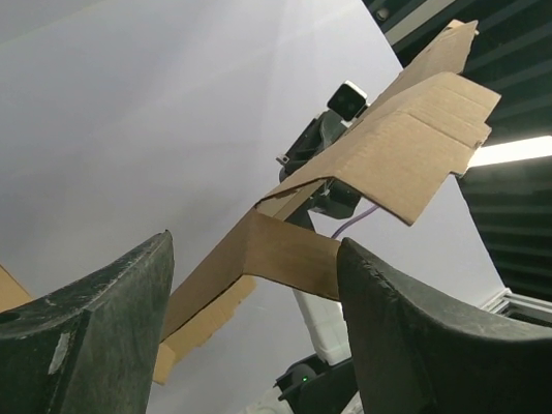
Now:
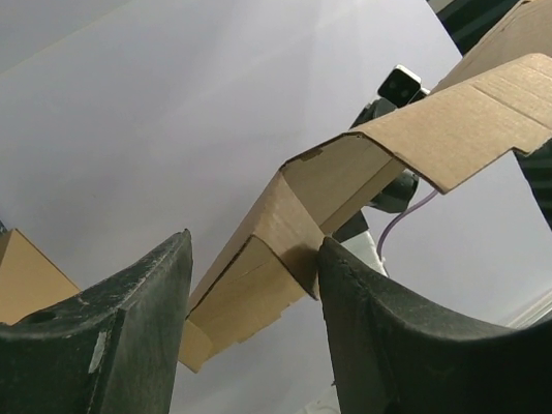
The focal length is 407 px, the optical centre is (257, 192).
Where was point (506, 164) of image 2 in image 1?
[446, 184]
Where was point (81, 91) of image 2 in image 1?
[38, 88]
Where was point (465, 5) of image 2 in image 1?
[420, 38]
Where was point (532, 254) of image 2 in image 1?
[468, 269]
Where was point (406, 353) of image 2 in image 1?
on the gripper
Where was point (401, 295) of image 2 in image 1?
on the gripper
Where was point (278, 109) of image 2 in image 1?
[236, 119]
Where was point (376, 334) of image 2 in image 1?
on the gripper
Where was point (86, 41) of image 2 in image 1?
[46, 39]
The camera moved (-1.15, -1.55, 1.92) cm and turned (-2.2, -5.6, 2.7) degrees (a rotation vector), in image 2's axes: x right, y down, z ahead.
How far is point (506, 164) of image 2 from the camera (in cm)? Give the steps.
Same point in image 1: (446, 184)
Lens distortion: small
Corrected for the turn = (446, 184) rotated by (2.2, 5.6, -2.7) degrees = (496, 157)
Parallax in x = 496 - 506 = -10 px
Pixels from centre = 496 - 257 = 239 px
Depth = (focal length × move right - pixels from centre × move ahead) / parallax = (407 × (-1.15) - 239 × 1.92) / (-10) = (-468.05 - 458.88) / (-10) = -926.93 / (-10) = 92.7 cm
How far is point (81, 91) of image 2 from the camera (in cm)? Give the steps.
Same point in image 1: (38, 88)
Lens distortion: small
Corrected for the turn = (38, 88) rotated by (2.2, 5.6, -2.7) degrees = (80, 86)
Parallax in y = 86 - 91 = -5 px, too small to triangulate
Estimated depth ≈ 81.3 cm
